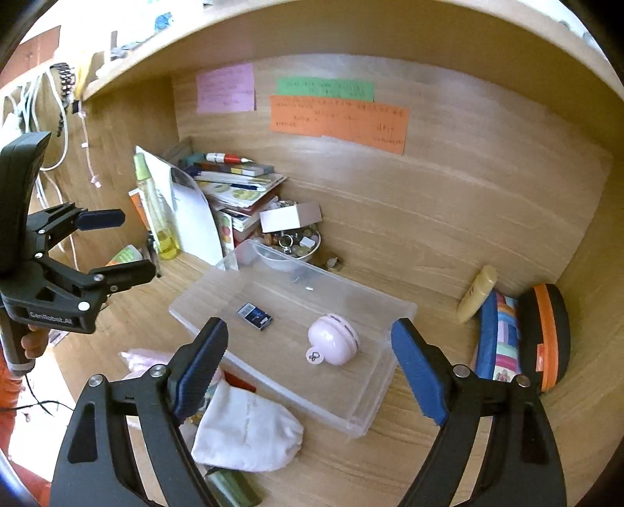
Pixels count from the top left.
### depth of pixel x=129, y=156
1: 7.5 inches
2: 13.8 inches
2

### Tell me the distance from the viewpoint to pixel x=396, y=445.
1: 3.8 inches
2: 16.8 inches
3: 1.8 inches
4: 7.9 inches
4

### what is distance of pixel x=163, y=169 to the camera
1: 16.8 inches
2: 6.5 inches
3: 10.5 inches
3

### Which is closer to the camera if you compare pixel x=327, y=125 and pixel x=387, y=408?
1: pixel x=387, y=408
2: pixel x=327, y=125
1

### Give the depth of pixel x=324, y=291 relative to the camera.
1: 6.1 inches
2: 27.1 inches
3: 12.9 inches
3

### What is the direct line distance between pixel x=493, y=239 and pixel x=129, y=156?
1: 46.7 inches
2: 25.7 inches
2

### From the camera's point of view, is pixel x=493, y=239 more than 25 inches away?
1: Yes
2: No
2

